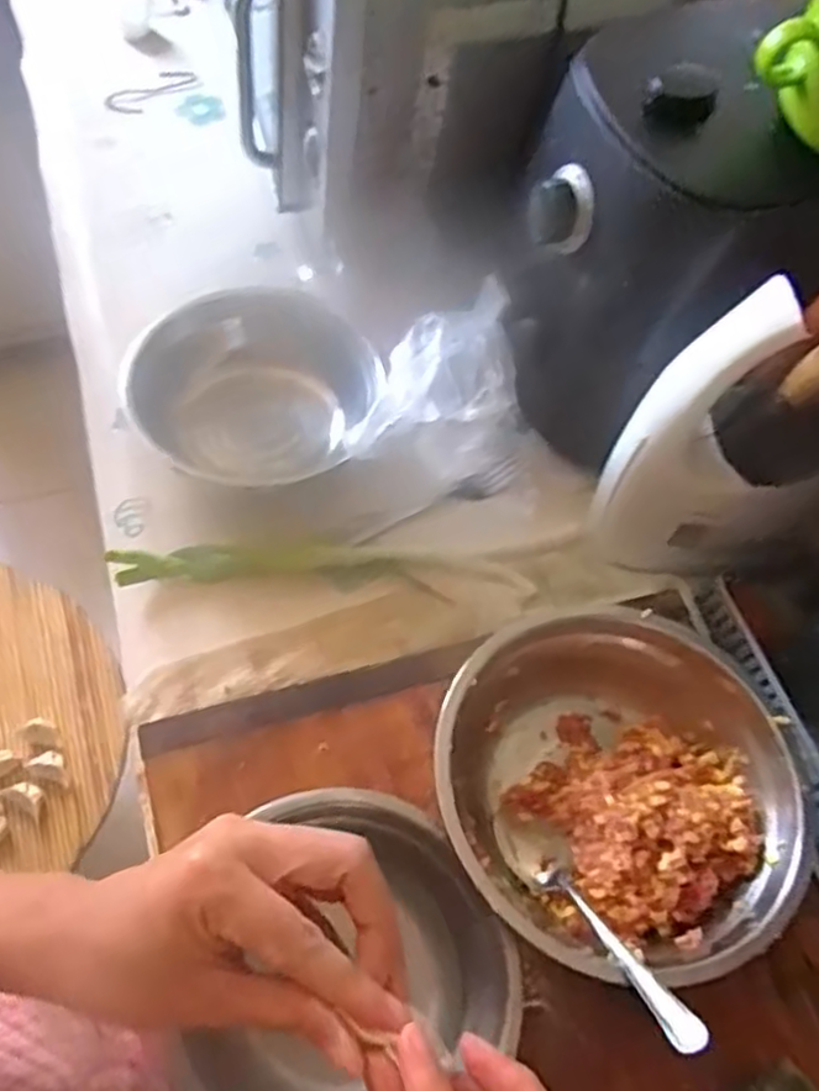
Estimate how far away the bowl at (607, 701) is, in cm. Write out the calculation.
Edge pixels: (622, 607), (622, 986)
Physical size parallel to the image plane ≈ 22.7 cm
Apparent size = 986 - 607 = 379 px
Focal length ≈ 810 px
Depth = focal length × physical size / apparent size = 810 × 22.7 / 379 = 48.5 cm
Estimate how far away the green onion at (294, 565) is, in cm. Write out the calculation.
Edge pixels: (109, 568), (515, 568)
Physical size parallel to the image plane ≈ 31.4 cm
Apparent size = 515 - 109 = 406 px
Depth = focal length × physical size / apparent size = 810 × 31.4 / 406 = 62.6 cm
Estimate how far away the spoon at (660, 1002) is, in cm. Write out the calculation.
Edge pixels: (498, 817), (706, 1049)
Physical size parallel to the image plane ≈ 16.9 cm
Apparent size = √((706 - 498)² + (1049 - 817)²) = 312 px
Depth = focal length × physical size / apparent size = 810 × 16.9 / 312 = 43.9 cm
